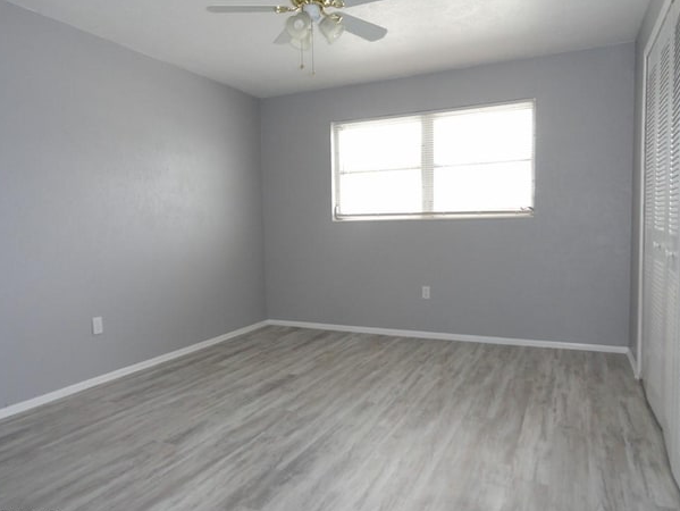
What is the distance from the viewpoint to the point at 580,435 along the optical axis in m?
2.42

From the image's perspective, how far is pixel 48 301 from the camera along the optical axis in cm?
306

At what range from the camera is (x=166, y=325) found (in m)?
4.00

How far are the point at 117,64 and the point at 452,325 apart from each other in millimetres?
3592

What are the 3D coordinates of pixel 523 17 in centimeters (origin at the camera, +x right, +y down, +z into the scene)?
(126, -163, 328)

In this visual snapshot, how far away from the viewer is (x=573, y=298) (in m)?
4.05

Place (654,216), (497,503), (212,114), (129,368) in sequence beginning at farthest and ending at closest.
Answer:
1. (212,114)
2. (129,368)
3. (654,216)
4. (497,503)

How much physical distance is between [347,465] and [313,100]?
3.87 m

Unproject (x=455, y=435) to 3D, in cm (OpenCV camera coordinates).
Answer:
(60, 94, 246)

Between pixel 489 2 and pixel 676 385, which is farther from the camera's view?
pixel 489 2

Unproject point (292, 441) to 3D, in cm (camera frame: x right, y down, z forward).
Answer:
(-25, 96, 243)

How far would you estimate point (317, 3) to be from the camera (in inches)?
88.8

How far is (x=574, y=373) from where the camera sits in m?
3.42

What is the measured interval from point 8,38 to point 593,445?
398 cm

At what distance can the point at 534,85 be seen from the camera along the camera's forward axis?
411cm

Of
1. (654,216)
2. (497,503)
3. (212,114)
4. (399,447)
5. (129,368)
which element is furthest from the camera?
(212,114)

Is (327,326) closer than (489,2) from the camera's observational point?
No

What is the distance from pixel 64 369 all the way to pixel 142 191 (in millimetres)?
1451

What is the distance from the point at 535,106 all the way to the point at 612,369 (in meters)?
2.24

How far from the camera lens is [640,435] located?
2.41 m

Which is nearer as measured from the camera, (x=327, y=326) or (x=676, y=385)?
(x=676, y=385)

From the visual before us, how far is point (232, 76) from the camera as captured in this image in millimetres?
4429

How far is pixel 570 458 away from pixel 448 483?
63 cm
